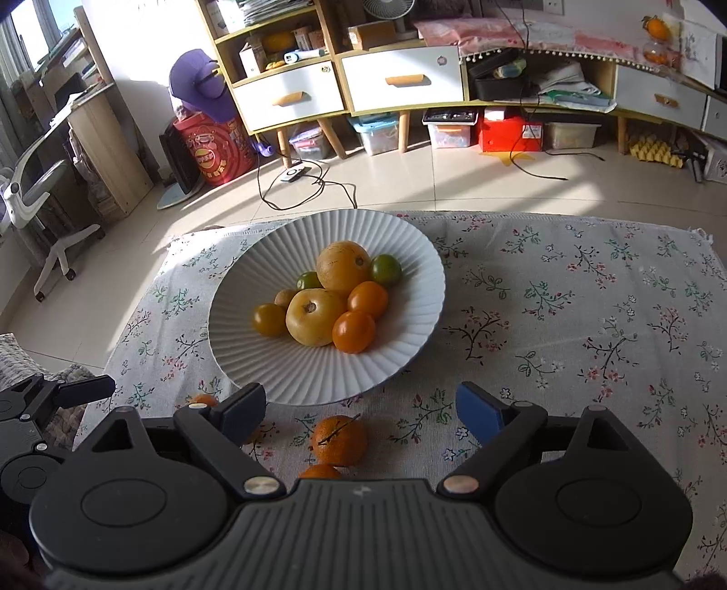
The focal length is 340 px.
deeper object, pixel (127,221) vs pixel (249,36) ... Pixel (127,221)
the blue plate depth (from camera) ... Not in the image
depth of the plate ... 0.243 m
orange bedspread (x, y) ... Not in frame
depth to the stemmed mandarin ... 0.207 m
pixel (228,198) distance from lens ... 1.177 m
